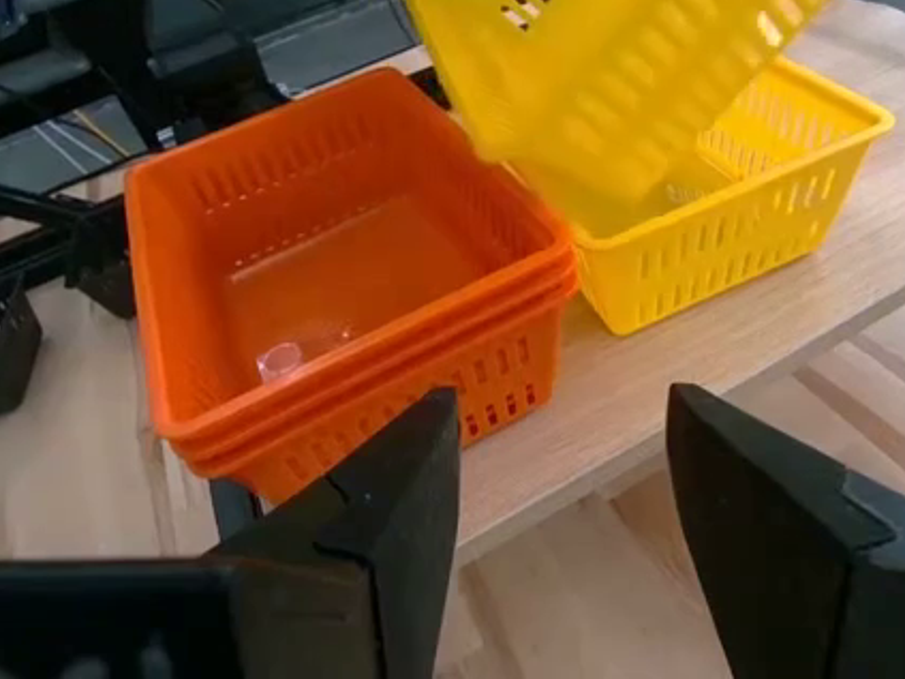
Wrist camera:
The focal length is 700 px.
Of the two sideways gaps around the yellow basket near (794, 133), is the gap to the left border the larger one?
yes
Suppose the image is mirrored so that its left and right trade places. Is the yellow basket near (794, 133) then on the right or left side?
left
